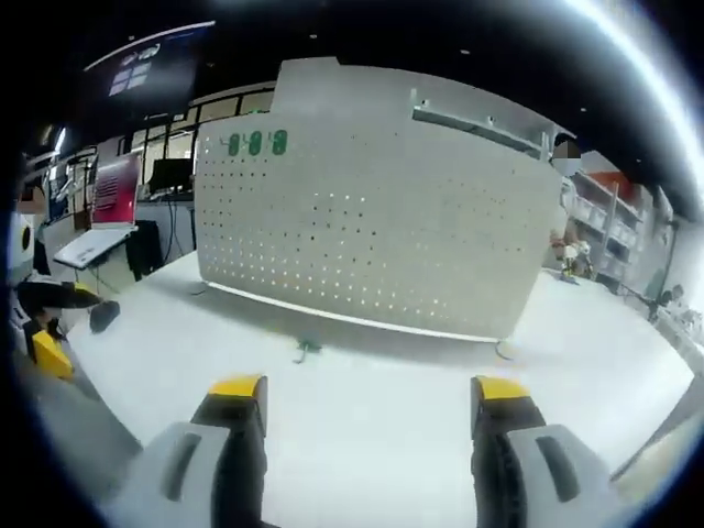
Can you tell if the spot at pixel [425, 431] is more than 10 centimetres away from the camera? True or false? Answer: true
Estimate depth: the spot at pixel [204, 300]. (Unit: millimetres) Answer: Approximately 410 millimetres.
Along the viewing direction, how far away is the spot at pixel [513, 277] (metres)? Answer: Approximately 0.368 metres.
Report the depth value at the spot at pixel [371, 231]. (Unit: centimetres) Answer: That's 37.2 centimetres.
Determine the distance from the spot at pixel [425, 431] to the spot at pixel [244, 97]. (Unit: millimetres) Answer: The distance is about 4526 millimetres.
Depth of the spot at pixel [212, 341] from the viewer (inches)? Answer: Estimated at 12.5 inches.
